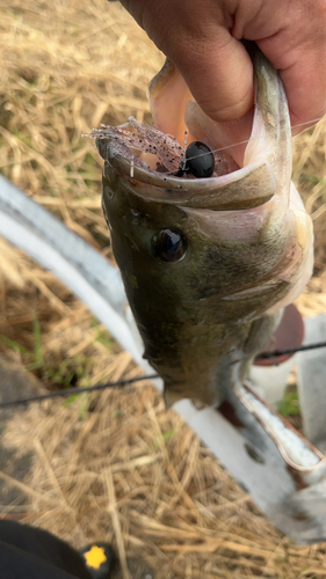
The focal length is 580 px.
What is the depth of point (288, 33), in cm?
17.5
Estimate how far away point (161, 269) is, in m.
0.214
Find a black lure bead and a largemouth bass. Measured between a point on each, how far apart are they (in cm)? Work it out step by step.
Black lure bead: pixel (197, 161), depth ≈ 19.4 cm
Largemouth bass: pixel (204, 231), depth ≈ 20.5 cm
Gap in the image plane ≈ 2.2 cm
Depth gap = 20.5 − 19.4 = 1.1 cm
Total distance = √(gap in the image plane² + depth gap²) = √(2.2² + 1.1²) = 2.5 cm
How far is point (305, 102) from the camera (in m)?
0.194
